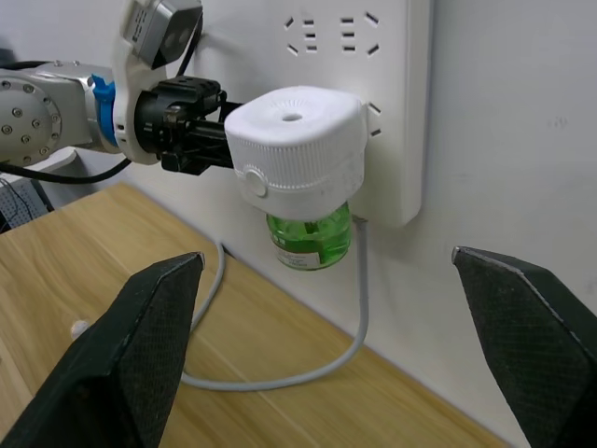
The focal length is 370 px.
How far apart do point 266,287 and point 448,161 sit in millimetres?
286

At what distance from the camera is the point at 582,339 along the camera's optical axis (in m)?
0.061

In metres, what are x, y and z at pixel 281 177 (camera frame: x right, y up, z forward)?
(-0.007, 0.021, 0.158)

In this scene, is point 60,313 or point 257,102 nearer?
point 257,102

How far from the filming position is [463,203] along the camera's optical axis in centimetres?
21.7

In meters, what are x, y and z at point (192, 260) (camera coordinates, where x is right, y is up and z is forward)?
(-0.028, -0.009, 0.097)

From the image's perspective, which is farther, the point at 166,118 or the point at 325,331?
the point at 325,331

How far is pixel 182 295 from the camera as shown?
3.43 inches

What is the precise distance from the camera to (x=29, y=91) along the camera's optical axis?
0.220 metres

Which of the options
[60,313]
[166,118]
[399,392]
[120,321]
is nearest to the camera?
[120,321]

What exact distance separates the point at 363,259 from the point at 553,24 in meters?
0.188

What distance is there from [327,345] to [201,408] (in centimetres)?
13.5

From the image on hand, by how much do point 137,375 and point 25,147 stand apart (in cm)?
22.8

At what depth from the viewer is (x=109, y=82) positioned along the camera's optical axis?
237 millimetres

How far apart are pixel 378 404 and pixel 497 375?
28.0 cm

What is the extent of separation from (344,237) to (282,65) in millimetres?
109

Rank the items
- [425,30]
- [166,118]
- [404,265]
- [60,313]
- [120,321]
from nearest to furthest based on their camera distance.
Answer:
[120,321], [425,30], [166,118], [404,265], [60,313]

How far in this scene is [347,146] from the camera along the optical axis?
167 millimetres

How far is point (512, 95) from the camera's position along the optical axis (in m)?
0.172

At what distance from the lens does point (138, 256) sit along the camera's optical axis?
19.88 inches

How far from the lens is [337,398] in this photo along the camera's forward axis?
0.335m

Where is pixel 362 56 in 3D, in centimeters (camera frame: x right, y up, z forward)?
(3.2, 8.3, 17.8)

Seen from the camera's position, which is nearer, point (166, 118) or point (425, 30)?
point (425, 30)
